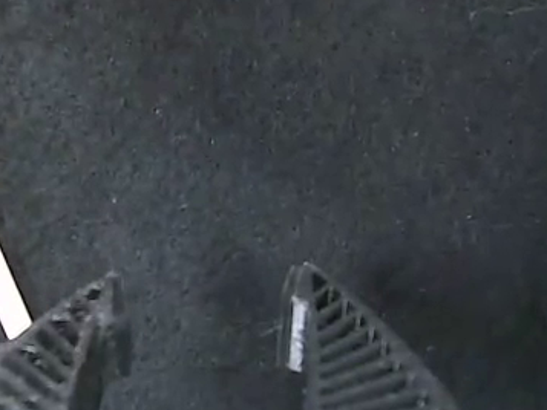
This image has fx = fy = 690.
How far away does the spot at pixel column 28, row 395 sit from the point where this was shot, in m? 0.096 metres
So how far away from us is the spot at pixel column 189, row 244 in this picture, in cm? 15.7 centimetres
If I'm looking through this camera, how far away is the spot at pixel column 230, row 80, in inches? 6.4 inches
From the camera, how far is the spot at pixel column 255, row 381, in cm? 15.7 centimetres
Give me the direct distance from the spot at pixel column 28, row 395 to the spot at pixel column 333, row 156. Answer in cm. 9.2 centimetres
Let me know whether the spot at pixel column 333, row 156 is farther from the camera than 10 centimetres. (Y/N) Y
